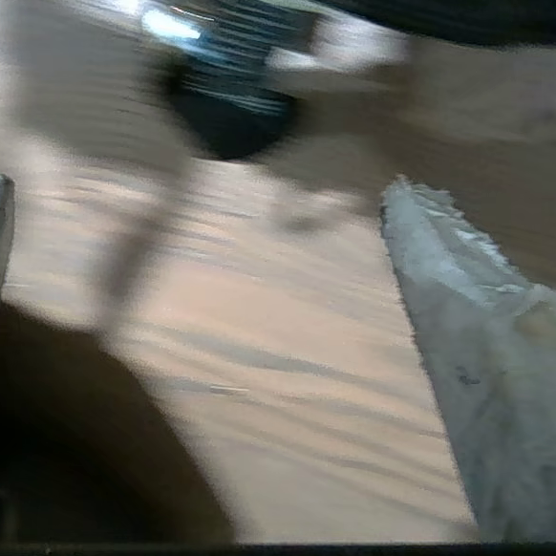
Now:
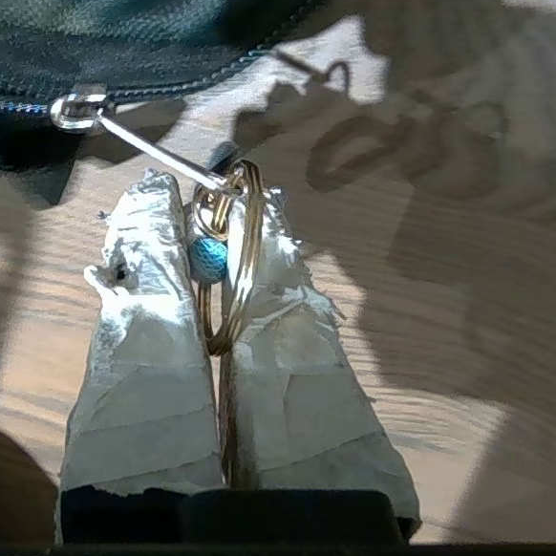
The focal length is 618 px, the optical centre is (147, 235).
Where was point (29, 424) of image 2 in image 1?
[149, 353]
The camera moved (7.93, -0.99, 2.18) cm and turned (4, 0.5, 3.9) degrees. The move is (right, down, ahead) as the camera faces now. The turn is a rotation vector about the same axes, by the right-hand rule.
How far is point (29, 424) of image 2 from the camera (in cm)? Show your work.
Same point in image 1: (149, 353)
Lens distortion: small
Without the rotation = (149, 353) rotated by (-4, -0.5, -3.9) degrees = (153, 398)
Disparity in x = 153 - 29 = 124 px
Pixels from centre = 153 - 147 = 6 px
Depth = (focal length · move right - pixels from centre · move ahead) / disparity = (618 · 7.93 - 6 · 2.18) / 124 = (4900.74 - 13.08) / 124 = 4887.66 / 124 = 39.4 cm
